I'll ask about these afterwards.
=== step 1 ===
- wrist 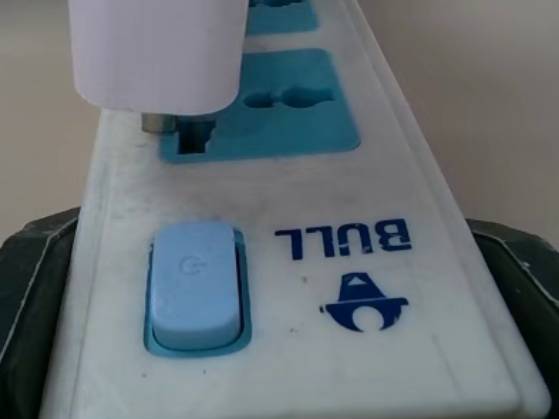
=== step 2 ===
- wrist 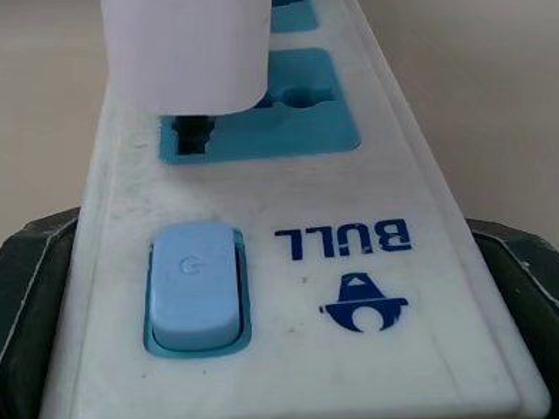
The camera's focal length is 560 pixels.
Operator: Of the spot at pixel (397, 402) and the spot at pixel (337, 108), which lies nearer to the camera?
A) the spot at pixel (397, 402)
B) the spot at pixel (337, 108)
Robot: A
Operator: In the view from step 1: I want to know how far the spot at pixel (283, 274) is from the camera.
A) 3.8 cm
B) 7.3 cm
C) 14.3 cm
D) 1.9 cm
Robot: B
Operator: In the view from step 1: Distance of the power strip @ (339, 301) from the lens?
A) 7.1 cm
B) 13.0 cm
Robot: A
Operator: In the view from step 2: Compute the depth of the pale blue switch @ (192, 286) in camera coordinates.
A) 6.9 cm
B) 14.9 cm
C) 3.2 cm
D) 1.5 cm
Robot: A
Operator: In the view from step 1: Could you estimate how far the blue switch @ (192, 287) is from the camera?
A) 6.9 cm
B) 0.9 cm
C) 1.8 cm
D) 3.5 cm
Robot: A
